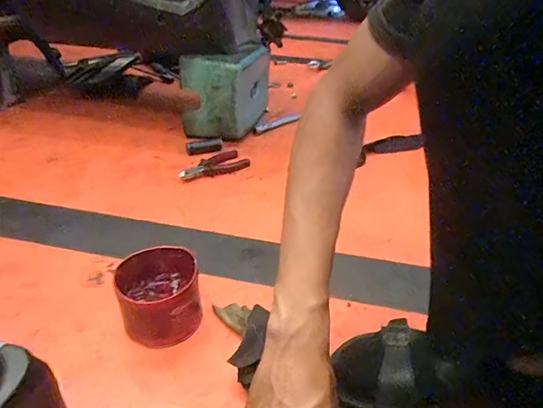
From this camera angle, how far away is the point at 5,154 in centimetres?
89.9

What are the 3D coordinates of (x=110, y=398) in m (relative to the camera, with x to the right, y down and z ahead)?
(-0.176, 0.212, 0.437)

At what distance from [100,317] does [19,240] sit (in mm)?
240

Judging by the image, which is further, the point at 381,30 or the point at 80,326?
the point at 80,326

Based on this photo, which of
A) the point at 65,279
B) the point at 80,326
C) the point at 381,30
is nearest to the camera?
the point at 381,30

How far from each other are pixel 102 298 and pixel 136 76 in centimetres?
95.6

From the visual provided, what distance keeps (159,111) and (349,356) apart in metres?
0.699

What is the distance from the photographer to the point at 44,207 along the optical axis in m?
0.704

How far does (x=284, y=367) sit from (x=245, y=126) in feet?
2.672

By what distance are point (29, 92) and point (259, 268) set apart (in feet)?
3.127

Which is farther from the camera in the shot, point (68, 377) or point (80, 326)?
point (80, 326)

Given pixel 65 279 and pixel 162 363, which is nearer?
pixel 162 363

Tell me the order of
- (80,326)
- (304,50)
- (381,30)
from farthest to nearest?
1. (304,50)
2. (80,326)
3. (381,30)

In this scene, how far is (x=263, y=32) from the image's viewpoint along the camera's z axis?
1.022 m

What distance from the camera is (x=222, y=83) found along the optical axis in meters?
0.897

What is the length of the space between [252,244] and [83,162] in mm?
523

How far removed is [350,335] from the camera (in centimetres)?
56.9

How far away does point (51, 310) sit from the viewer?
538 millimetres

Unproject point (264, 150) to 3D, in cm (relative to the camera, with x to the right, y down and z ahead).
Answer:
(-1.6, -12.3, 91.4)

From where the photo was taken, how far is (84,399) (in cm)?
43.4

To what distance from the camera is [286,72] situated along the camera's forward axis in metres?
1.433

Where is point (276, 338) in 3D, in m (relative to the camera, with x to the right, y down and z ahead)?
(0.004, 0.111, 0.333)

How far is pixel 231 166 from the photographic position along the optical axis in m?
0.854
